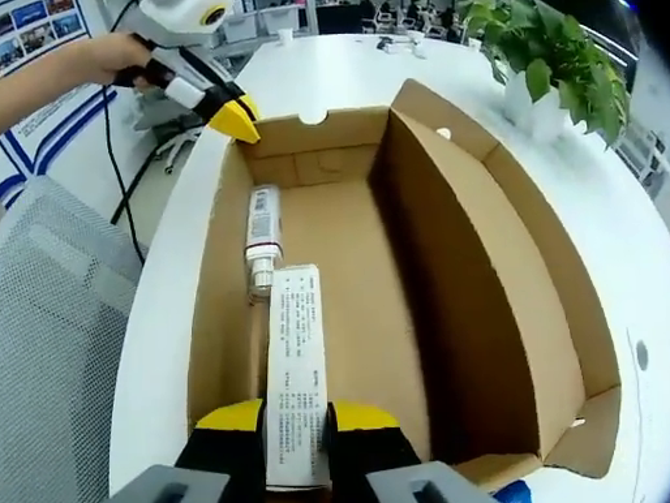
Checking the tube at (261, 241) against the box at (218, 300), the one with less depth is the box.
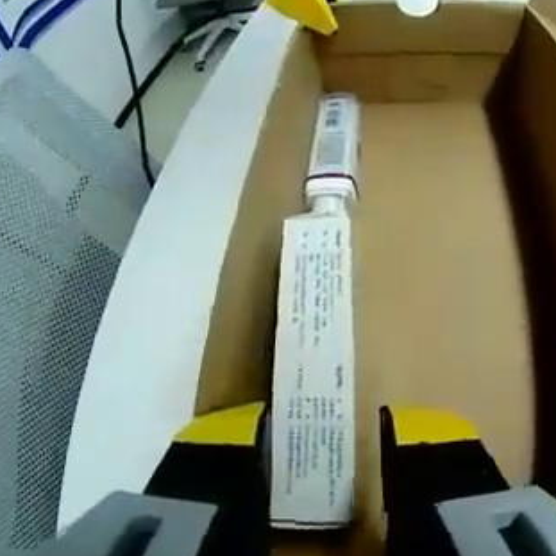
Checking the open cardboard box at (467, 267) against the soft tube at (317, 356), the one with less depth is the soft tube.
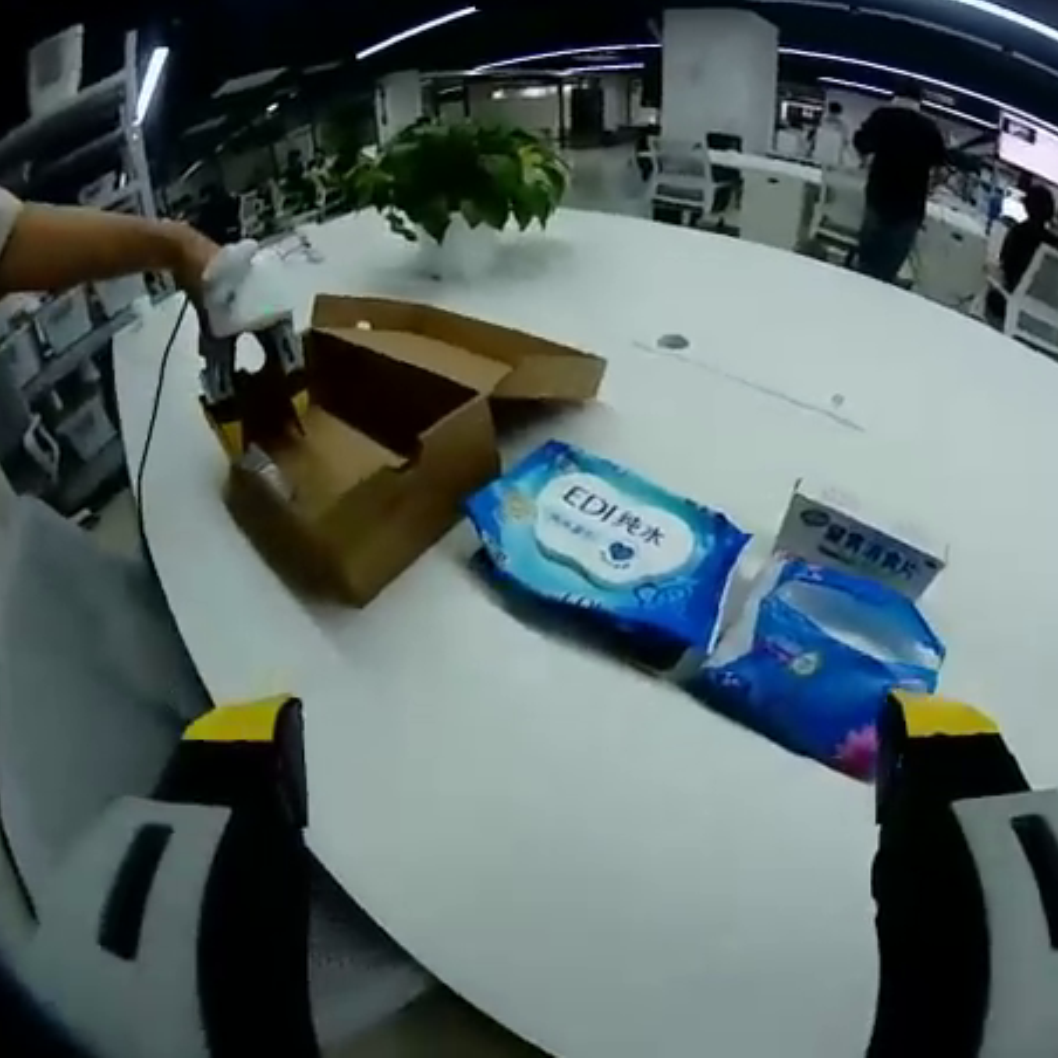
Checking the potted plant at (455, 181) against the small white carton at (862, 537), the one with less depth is the small white carton.
